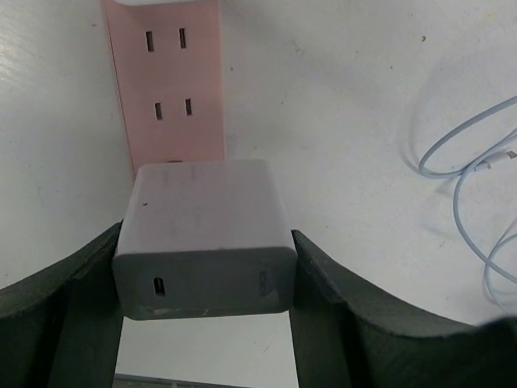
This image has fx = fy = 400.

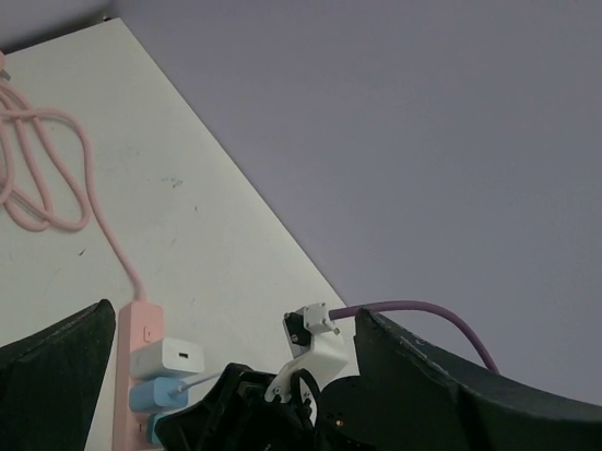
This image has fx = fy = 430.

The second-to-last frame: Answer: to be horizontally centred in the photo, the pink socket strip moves right.
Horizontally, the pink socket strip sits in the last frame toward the left.
